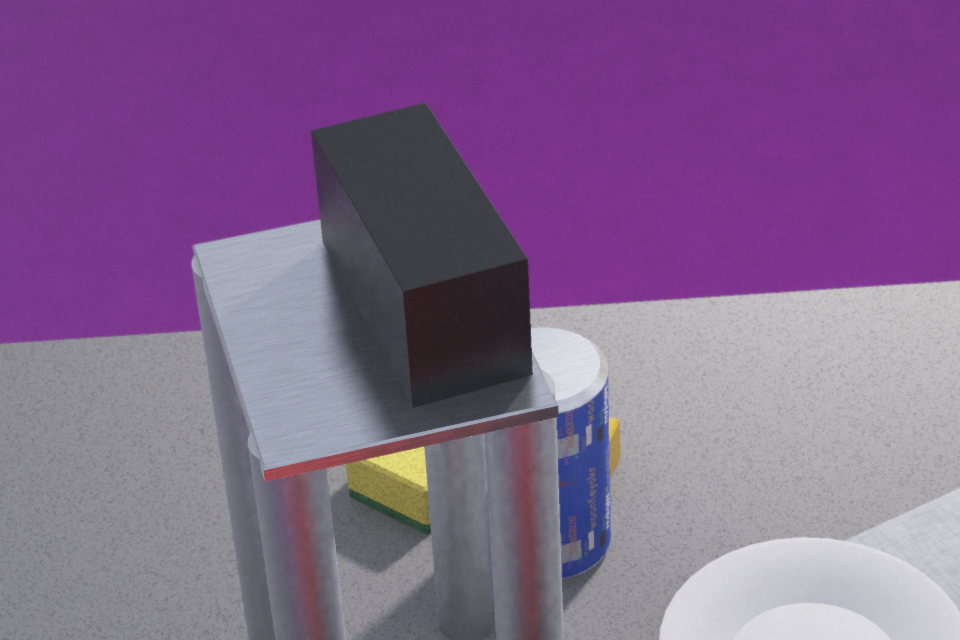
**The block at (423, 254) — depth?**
By my estimate, the block at (423, 254) is 3.1 ft from the camera.

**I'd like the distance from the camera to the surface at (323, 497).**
The camera sees the surface at (323, 497) at a depth of 3.2 ft.

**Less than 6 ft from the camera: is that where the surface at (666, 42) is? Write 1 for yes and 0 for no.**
0

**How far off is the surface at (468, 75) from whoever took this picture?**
The surface at (468, 75) lies at roughly 10.3 ft from the camera.

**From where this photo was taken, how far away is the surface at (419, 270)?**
From where the picture was taken, the surface at (419, 270) is about 3.1 ft away.

